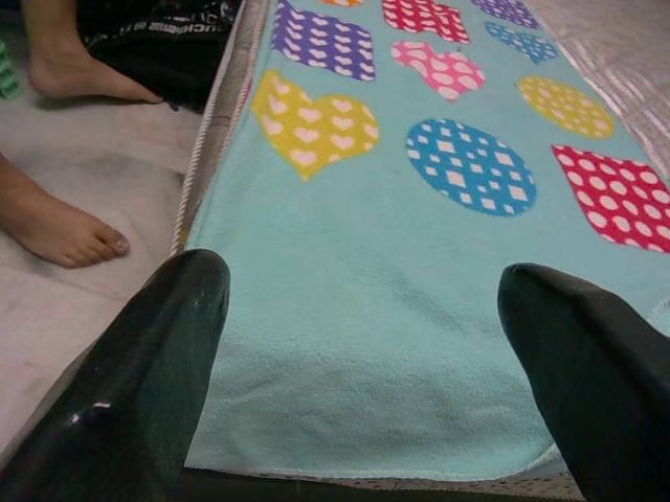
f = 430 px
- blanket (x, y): (419, 263)
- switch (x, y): Can't see any switch.
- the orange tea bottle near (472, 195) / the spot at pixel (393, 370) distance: Orange tea bottle not visible.
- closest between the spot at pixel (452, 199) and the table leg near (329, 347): Not found.
